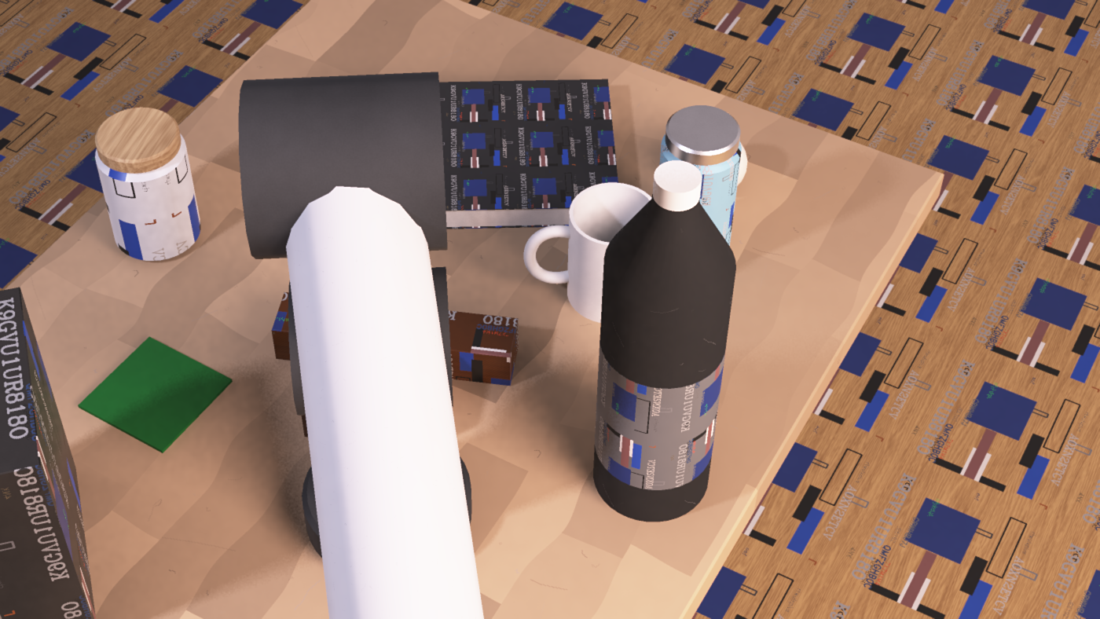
camera distance: the bottle at pixel 661,352 less than pixel 1056,225?
Yes.
Estimate the distance that separates the tile at pixel 155,394 and the bottle at pixel 661,352. Reply in plain English.
In the real scene, the tile at pixel 155,394 and the bottle at pixel 661,352 are separated by 0.44 metres, point to point.
Determine the distance from pixel 581,143 to the jar at pixel 147,184. Reply in plain English.
Straight-line distance, pixel 581,143 to the jar at pixel 147,184: 0.38 metres.
